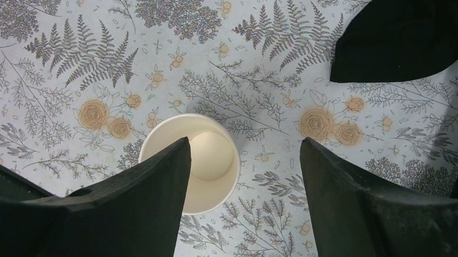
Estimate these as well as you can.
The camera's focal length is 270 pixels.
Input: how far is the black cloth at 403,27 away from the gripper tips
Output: 29.2 cm
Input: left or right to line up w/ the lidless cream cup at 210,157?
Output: left
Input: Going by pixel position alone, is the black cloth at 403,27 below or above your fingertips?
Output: above
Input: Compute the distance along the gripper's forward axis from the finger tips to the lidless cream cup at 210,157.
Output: 9.2 cm
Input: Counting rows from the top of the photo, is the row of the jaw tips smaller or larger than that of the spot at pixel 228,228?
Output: smaller
